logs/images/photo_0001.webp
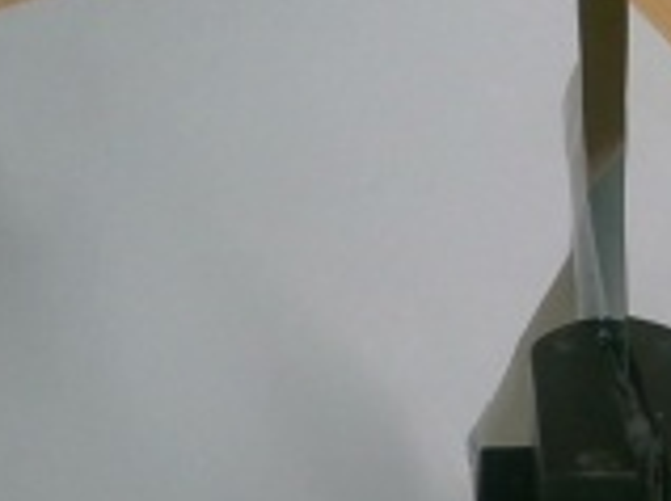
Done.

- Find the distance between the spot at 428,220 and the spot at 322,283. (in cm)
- 5.0 centimetres
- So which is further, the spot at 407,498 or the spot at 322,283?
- the spot at 322,283
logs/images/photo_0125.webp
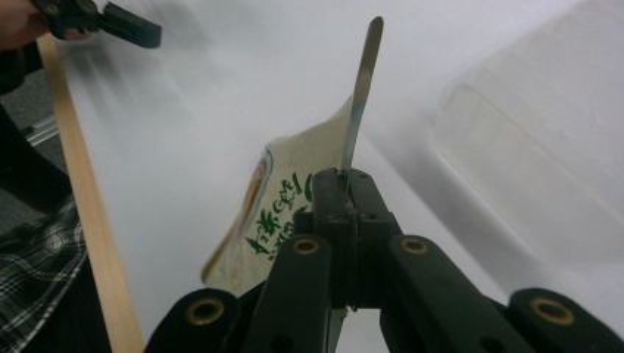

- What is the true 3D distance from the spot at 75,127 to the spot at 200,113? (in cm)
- 12.7 centimetres
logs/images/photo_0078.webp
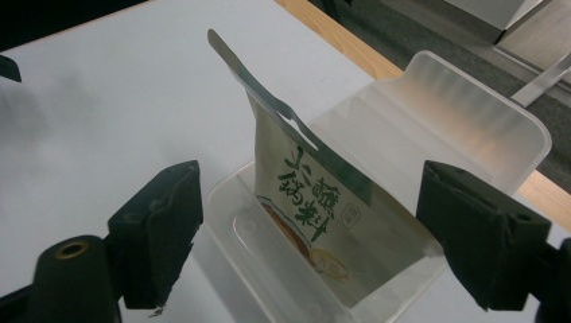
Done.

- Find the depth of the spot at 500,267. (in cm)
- 6.5 centimetres
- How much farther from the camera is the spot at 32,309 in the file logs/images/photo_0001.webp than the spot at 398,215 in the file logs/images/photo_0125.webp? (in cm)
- 15.0 centimetres
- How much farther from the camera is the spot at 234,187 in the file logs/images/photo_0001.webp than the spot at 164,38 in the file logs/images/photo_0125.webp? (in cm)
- 6.7 centimetres
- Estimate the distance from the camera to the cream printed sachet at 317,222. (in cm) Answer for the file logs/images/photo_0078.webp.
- 17.4 centimetres
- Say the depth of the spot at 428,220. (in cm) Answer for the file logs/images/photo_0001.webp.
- 37.9 centimetres
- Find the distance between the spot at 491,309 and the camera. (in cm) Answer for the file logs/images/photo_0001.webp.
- 35.0 centimetres
